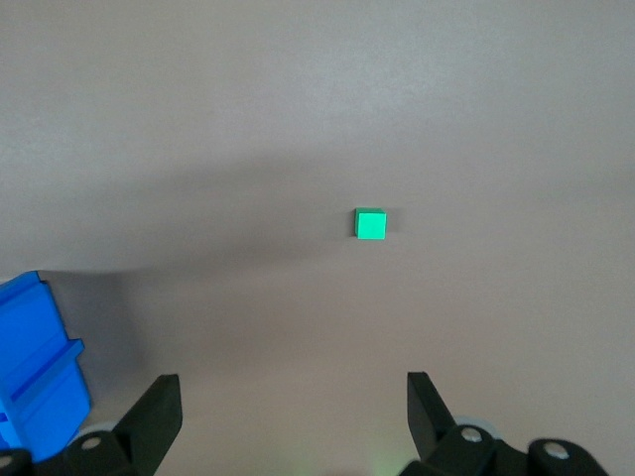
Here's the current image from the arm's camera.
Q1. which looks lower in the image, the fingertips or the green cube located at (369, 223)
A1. the fingertips

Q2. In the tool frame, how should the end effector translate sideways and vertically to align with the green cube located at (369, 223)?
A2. 8 cm to the right and 4 cm up

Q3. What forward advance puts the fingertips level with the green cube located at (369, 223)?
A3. 34 cm

